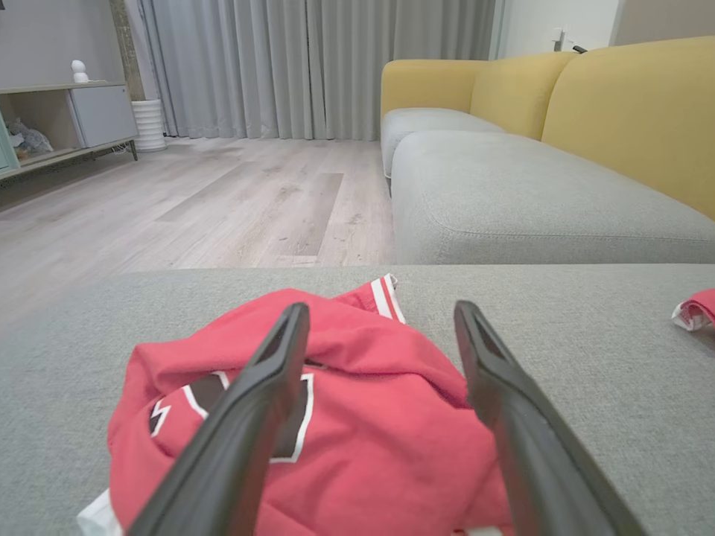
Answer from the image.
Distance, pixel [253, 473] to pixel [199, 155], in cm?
around 303.4 cm
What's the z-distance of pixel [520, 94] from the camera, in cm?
around 163.1 cm
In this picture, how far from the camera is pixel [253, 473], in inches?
around 2.4 in
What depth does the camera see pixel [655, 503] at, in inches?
around 5.7 in
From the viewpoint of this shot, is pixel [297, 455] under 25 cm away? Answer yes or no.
yes
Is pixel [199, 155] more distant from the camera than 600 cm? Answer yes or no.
no
